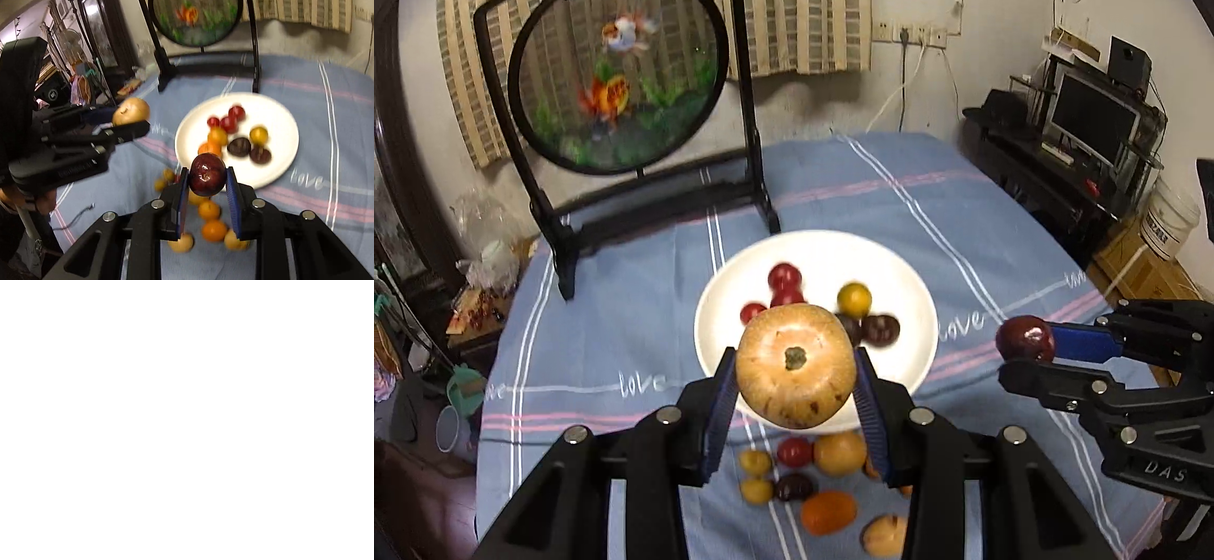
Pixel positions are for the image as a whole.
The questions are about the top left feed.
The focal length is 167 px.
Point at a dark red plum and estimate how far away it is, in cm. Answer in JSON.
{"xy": [207, 178], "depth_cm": 10.6}
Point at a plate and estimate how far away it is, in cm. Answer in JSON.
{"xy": [281, 121], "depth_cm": 34.2}
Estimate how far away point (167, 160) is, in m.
0.362
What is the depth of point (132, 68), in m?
1.355
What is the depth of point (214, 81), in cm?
55.2
